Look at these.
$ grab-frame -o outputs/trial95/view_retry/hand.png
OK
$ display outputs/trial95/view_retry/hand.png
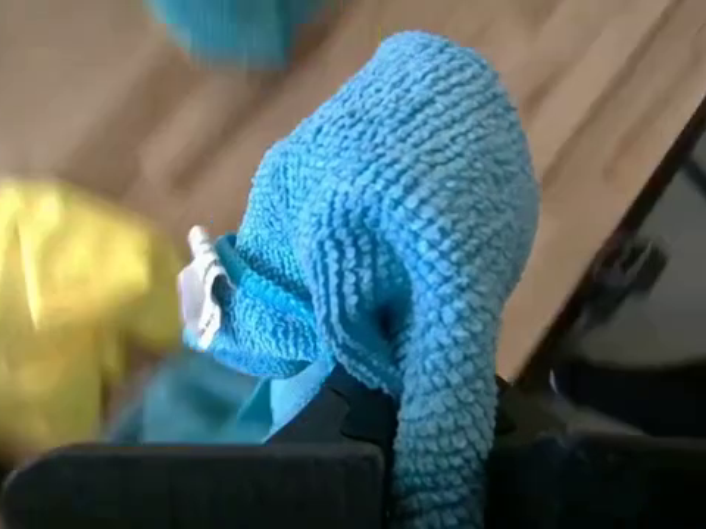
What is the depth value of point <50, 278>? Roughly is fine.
0.29 metres
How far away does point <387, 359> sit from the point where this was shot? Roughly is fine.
0.08 metres
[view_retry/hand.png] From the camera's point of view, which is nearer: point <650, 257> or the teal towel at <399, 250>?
The teal towel at <399, 250>
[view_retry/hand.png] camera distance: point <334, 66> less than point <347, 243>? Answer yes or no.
No
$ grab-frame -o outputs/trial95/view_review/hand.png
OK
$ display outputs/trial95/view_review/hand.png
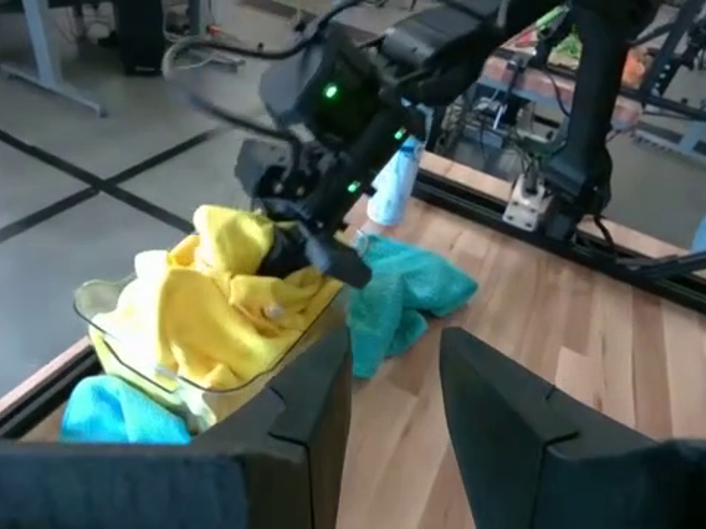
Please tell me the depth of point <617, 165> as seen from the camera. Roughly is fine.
3.27 metres
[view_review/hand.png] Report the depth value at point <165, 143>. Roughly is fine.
2.48 metres
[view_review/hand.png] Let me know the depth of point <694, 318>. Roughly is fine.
0.68 metres
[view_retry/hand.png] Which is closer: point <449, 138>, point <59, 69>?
Point <449, 138>
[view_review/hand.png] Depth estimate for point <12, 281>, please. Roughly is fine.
1.60 metres
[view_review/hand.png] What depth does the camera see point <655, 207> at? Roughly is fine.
2.86 metres
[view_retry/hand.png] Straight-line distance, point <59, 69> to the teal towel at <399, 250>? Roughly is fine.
0.37 metres
